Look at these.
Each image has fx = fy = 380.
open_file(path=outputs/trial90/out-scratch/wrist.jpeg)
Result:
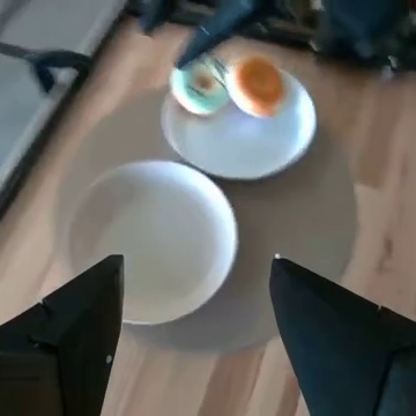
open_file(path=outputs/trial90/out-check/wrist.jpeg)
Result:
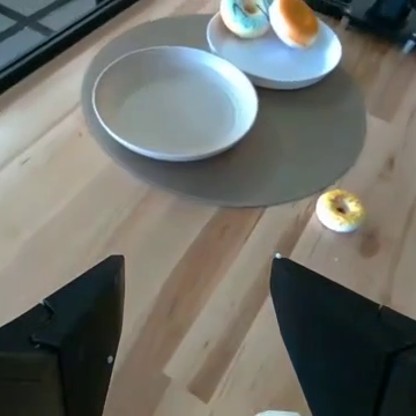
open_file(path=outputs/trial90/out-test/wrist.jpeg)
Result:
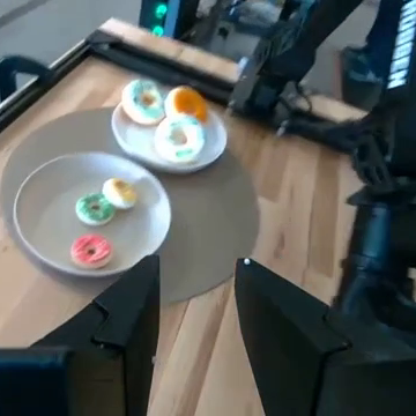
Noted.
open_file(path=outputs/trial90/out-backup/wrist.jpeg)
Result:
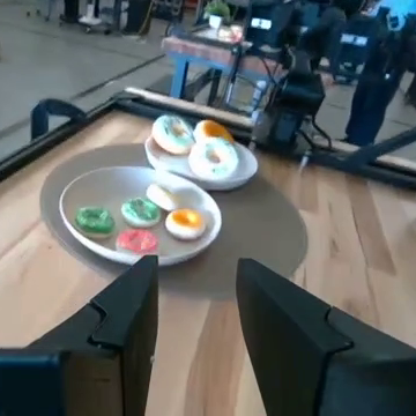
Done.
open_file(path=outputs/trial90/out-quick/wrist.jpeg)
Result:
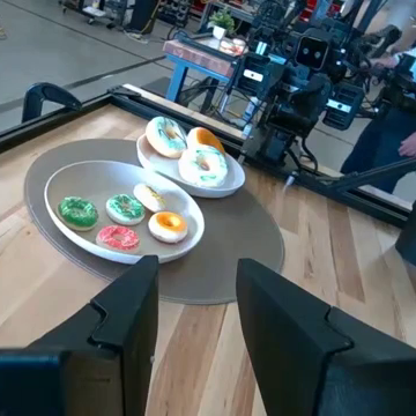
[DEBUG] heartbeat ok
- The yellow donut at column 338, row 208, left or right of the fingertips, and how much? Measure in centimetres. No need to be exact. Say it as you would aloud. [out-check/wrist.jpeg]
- Right seventeen centimetres.
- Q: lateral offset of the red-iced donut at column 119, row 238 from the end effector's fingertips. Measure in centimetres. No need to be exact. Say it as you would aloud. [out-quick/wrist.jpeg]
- Left seven centimetres.
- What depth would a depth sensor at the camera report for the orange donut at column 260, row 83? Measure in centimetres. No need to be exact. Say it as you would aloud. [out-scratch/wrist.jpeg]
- Forty-nine centimetres.
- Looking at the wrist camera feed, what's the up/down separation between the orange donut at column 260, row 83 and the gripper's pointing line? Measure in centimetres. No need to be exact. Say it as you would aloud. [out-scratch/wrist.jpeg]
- Up five centimetres.
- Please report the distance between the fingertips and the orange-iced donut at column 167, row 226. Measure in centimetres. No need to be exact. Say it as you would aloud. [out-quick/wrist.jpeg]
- Thirty-six centimetres.
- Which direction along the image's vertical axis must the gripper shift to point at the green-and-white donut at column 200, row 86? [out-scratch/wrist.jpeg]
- Up.
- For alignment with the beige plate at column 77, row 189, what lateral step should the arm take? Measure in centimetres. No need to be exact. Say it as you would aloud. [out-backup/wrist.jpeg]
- Left thirteen centimetres.
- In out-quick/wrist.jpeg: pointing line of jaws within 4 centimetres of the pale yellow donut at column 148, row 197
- No.
